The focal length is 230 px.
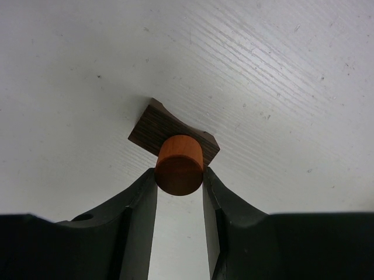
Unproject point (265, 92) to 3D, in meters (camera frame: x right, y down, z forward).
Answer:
(0.061, -0.039, 0.182)

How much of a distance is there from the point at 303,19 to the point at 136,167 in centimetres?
17.1

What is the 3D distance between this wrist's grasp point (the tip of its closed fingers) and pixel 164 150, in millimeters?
18

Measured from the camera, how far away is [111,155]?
0.19 meters

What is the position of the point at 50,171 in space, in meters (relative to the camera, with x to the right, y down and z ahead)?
(-0.116, 0.025, 0.192)

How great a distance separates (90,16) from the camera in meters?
0.15

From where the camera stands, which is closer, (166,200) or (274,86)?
(274,86)

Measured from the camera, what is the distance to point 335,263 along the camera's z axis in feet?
0.10

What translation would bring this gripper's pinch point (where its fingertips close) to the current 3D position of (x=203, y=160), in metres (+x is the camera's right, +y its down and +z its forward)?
(0.017, -0.005, 0.018)

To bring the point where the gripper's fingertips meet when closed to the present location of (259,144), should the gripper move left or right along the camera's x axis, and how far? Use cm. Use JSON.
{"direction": "right", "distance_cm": 6.6}

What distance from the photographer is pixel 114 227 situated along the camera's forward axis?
64 mm

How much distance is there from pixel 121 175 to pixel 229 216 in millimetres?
146

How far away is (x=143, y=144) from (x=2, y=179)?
133 millimetres

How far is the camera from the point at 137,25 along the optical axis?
159mm

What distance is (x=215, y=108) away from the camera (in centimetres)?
18.3

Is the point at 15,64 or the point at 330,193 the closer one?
the point at 15,64

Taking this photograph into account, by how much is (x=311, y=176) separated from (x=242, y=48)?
133mm

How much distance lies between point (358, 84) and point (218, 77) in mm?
115

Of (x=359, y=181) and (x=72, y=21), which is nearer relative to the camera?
(x=72, y=21)

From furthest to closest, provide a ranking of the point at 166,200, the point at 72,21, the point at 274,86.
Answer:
1. the point at 166,200
2. the point at 274,86
3. the point at 72,21

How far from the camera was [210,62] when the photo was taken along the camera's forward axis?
0.560 feet

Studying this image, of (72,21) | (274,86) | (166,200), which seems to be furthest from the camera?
(166,200)

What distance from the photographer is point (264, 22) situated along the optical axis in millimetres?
163

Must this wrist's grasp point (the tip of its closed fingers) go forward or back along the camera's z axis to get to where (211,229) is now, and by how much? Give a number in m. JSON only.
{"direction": "back", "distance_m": 0.056}

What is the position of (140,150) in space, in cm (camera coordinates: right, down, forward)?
(-3.9, 0.8, 19.1)

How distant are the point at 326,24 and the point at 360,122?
0.292ft

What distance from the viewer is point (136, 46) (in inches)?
6.43
